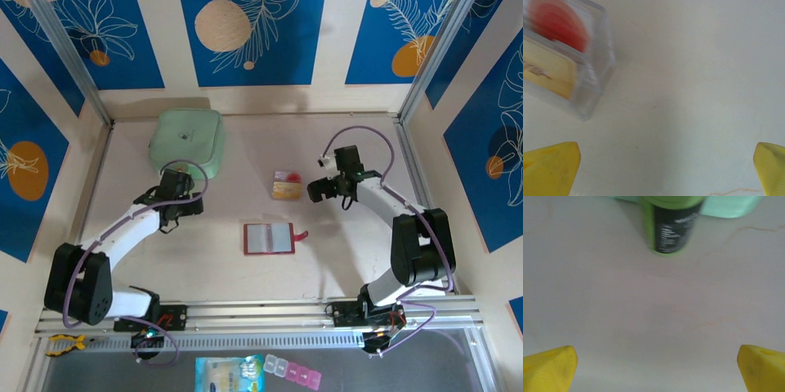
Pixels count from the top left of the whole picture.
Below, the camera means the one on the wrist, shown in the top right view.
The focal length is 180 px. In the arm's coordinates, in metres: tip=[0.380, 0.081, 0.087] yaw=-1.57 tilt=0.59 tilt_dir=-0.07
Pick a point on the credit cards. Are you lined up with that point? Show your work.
Credit cards: at (547, 69)
Where the gripper would land: (663, 134)
Offset right in the image ≈ -0.090 m
Offset up in the image ≈ 0.053 m
Image right, in the arm's axes = (cos(yaw), sin(yaw)) = (cos(-1.57), sin(-1.57)) = (0.001, -1.000)
Image up, in the arm's axes = (-sin(yaw), cos(yaw)) = (1.000, 0.001)
Move = offset right × image right + offset up × image up = -0.090 × (0.001, -1.000) + 0.053 × (1.000, 0.001) = (0.053, 0.090) m
New position = tip + move = (0.380, 0.081) + (0.053, 0.090) = (0.433, 0.171) m
Distance to move = √(0.053² + 0.090²) = 0.104 m
Lined up (within 0.02 m)? 0.104 ≥ 0.02, so no
